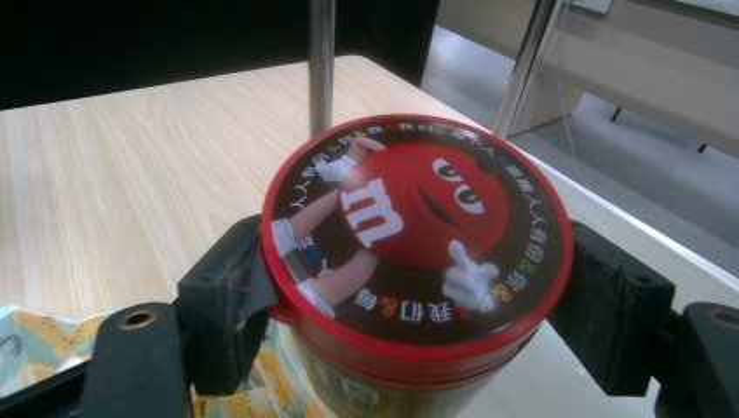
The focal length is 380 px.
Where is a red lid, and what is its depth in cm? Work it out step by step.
Pixel: (417, 234)
Endpoints: (264, 249), (570, 249)
Size in pixels = 570 - 264 = 306 px
True size: about 6.3 cm
Distance from the camera = focal length * true size / size in pixels = 380 * 6.3 / 306 = 7.8 cm
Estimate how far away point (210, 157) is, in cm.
39.5
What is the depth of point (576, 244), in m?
0.082
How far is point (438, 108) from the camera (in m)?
0.530
